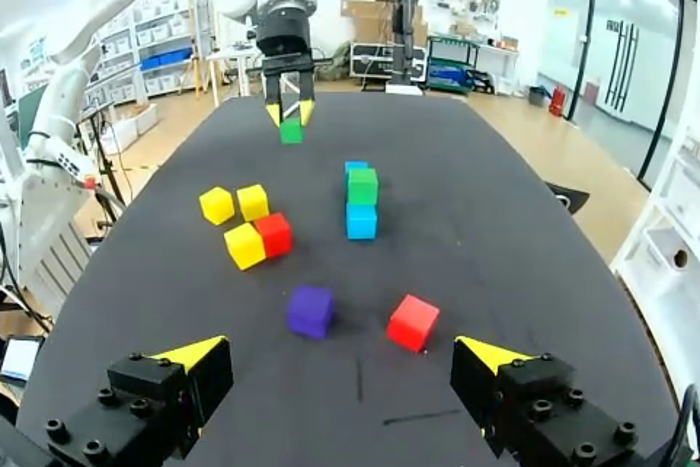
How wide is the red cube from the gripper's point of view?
About 3.3 cm.
